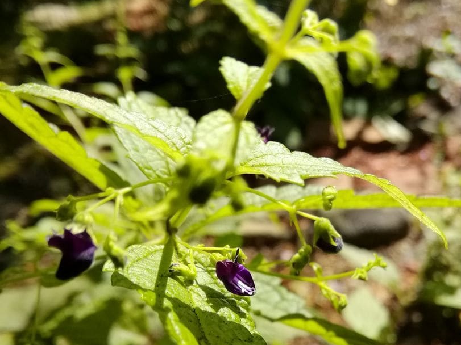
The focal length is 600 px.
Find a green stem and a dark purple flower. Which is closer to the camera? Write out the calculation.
Green stem: pixel (286, 28), depth ≈ 13.1 cm
Dark purple flower: pixel (73, 253), depth ≈ 15.9 cm
Depths: 13.1 < 15.9
Answer: green stem
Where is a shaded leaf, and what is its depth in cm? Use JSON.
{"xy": [337, 335], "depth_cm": 19.1}
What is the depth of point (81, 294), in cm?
26.2
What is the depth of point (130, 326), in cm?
25.8
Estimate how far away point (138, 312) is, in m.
0.260
